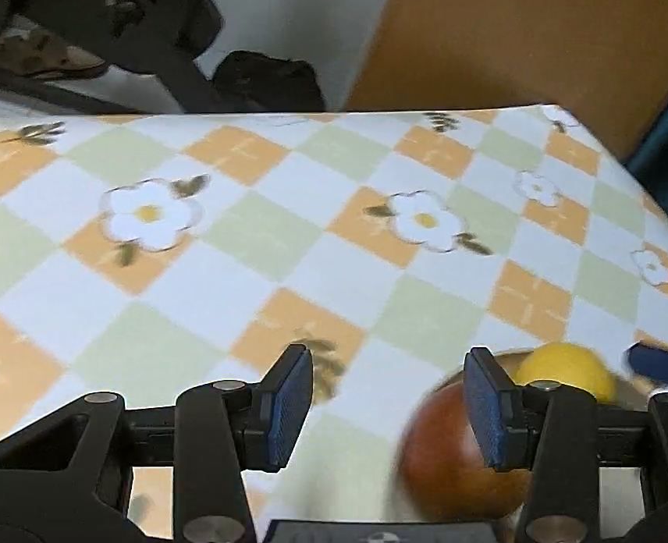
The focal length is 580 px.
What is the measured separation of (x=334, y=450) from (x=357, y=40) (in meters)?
1.08

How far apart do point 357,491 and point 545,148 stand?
1.227 feet

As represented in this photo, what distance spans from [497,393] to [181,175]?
28.9 cm

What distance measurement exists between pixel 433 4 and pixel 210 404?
505 mm

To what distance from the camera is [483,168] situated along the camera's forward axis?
1.488 feet

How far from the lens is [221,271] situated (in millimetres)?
320

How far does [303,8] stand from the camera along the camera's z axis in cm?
112.7

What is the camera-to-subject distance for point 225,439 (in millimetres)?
88

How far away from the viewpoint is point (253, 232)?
345 millimetres

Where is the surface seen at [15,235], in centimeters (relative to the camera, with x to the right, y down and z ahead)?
(-17.9, -1.7, 29.4)

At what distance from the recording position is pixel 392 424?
0.944 feet

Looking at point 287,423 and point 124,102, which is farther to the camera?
point 124,102

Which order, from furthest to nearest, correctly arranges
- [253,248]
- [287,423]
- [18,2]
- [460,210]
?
[18,2]
[460,210]
[253,248]
[287,423]

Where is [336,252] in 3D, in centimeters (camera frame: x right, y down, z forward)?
(0.2, -1.1, 35.4)

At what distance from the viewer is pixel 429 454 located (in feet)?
0.75

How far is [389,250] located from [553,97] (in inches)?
12.85

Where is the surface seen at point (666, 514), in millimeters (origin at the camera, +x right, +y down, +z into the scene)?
(39, 31, 59)

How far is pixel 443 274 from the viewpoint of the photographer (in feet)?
1.20

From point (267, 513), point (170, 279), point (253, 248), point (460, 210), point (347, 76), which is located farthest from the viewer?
point (347, 76)

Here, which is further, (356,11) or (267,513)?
(356,11)

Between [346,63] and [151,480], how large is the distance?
3.728 ft

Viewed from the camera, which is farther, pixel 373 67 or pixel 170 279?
pixel 373 67

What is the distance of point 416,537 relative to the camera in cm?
6.3
